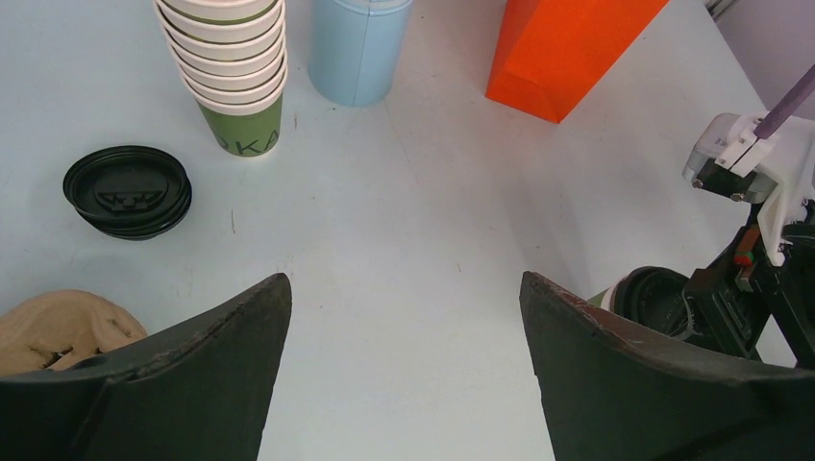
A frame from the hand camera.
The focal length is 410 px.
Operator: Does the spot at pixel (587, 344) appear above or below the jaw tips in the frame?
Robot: Below
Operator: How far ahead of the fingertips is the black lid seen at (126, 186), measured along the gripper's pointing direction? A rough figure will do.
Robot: 189 mm
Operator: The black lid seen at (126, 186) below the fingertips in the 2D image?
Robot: No
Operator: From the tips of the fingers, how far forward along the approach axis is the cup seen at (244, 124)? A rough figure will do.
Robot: 232 mm
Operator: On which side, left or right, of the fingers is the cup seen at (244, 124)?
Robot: Left
